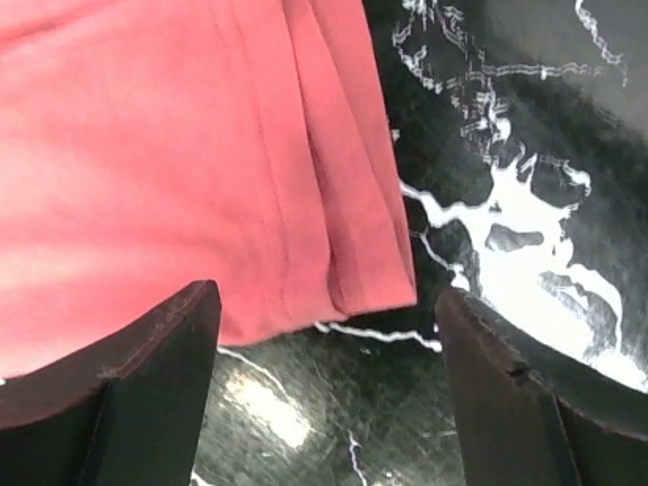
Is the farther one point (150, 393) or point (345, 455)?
point (345, 455)

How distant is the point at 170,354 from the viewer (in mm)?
112

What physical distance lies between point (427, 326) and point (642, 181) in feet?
0.259

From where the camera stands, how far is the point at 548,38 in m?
0.181

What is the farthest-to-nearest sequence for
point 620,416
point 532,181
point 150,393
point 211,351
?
point 532,181, point 211,351, point 150,393, point 620,416

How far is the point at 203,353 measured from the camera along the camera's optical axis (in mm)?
138

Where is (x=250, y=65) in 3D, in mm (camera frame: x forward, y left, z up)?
(187, 22, 55)

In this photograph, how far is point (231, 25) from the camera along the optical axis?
184 millimetres

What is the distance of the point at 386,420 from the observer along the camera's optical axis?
0.652ft

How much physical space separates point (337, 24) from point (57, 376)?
0.444ft

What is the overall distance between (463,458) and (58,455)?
0.294ft

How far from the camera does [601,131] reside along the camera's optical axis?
182 mm

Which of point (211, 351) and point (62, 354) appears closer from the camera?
point (211, 351)

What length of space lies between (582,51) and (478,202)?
55 millimetres

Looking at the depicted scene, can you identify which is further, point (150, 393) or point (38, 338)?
point (38, 338)

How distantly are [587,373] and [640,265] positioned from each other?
108 millimetres

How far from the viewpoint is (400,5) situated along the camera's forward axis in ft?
0.608

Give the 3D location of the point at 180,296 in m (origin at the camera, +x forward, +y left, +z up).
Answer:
(0.137, 0.032, -0.012)

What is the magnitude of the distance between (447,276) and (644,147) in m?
0.071

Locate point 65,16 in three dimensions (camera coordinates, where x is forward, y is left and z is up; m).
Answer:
(0.193, 0.082, 0.072)

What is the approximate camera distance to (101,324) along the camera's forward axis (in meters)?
0.202

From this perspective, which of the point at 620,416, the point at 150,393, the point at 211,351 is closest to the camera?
the point at 620,416

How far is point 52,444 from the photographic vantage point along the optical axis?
6.7 centimetres
